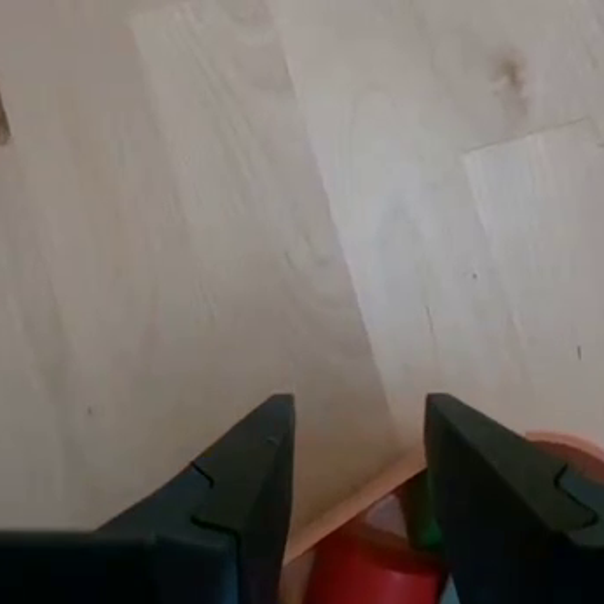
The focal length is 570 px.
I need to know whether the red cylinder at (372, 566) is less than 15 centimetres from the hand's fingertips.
Yes.

